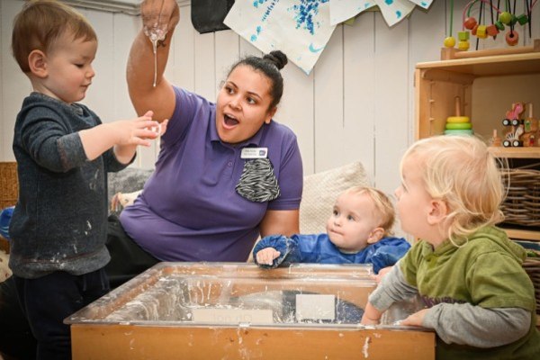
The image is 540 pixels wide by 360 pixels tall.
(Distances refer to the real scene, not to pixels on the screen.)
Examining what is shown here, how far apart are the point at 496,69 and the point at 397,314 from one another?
1304 mm

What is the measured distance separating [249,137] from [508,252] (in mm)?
974

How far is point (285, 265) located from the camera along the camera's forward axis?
1.32 metres

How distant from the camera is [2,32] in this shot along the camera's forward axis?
120 inches

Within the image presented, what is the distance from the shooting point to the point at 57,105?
1189 mm

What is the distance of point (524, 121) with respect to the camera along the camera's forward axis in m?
1.90

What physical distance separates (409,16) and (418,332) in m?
1.84

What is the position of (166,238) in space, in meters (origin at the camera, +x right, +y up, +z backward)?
(-0.29, -0.17, -1.66)

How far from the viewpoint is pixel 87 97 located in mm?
3316

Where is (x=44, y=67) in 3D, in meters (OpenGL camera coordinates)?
(-0.46, 0.23, -1.19)

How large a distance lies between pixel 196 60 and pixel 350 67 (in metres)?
0.94

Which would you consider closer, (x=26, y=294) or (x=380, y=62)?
(x=26, y=294)

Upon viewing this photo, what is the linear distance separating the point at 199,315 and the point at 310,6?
6.01ft

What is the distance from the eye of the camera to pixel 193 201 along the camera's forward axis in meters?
1.64

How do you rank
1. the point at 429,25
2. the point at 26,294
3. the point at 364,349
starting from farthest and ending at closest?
the point at 429,25
the point at 26,294
the point at 364,349

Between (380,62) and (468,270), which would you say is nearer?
(468,270)

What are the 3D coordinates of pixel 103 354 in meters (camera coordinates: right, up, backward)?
(-0.25, -0.26, -0.88)

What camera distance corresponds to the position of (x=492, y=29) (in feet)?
6.53

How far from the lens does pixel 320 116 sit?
2754mm

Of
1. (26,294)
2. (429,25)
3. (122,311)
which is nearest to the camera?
(122,311)

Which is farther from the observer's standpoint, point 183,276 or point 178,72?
point 178,72

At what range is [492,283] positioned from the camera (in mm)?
854

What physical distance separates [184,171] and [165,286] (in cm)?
52
